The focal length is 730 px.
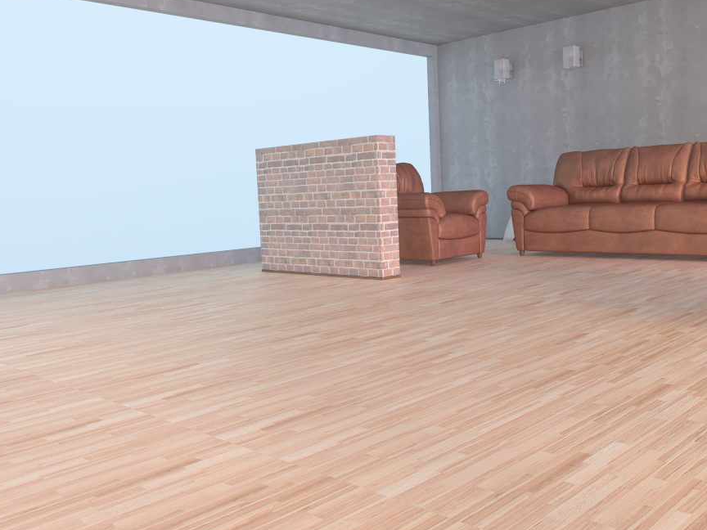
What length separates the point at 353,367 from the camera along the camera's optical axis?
2.71 m

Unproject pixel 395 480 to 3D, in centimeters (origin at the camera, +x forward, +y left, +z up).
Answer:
(163, -9, -49)

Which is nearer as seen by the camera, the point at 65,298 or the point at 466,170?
the point at 65,298

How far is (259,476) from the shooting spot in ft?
5.56

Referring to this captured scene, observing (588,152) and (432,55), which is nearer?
(588,152)

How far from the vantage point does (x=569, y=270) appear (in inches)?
214

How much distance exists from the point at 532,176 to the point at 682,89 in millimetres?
1876

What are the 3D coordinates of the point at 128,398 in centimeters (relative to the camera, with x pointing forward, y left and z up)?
(242, 75, -44)

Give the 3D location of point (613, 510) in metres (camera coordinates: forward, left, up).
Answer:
(1.43, -0.51, -0.49)

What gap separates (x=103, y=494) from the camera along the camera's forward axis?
163cm

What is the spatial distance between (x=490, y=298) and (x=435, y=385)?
1924 mm

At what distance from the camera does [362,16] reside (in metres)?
7.56

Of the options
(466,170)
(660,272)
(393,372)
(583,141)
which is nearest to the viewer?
(393,372)

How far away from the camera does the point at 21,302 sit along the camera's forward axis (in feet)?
16.4

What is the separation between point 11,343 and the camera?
3.49 m

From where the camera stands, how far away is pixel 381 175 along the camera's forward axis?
530 cm

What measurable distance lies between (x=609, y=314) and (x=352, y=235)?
2.38 m

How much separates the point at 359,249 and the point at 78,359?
2743mm

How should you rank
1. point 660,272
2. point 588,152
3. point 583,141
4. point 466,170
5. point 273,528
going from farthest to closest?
point 466,170 > point 583,141 > point 588,152 > point 660,272 > point 273,528

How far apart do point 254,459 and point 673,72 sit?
6888 millimetres

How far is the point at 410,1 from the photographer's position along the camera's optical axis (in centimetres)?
702

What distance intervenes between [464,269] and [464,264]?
1.24ft

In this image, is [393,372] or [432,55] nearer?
[393,372]
